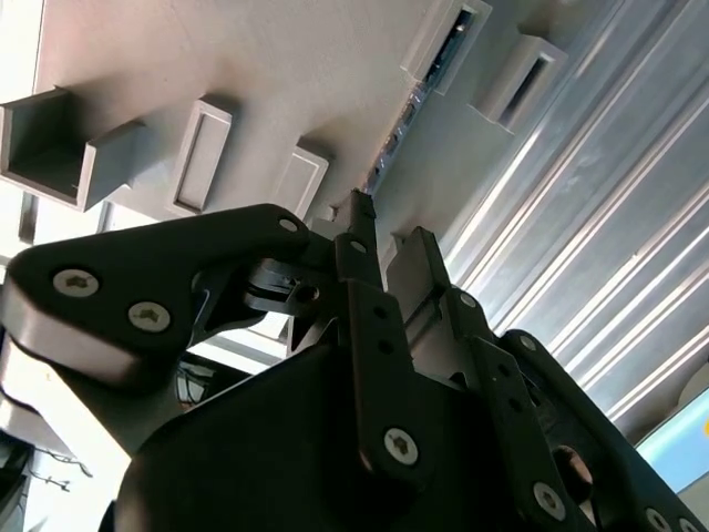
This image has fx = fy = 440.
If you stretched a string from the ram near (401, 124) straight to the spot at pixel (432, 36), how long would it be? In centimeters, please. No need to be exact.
4 centimeters
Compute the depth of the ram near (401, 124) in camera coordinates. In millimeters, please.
201 millimeters
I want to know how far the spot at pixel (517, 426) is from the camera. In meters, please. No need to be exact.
0.08 meters
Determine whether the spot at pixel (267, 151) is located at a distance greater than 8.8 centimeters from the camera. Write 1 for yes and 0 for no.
1
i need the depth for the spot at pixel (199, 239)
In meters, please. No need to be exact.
0.09 meters
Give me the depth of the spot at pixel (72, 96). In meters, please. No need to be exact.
0.20 meters
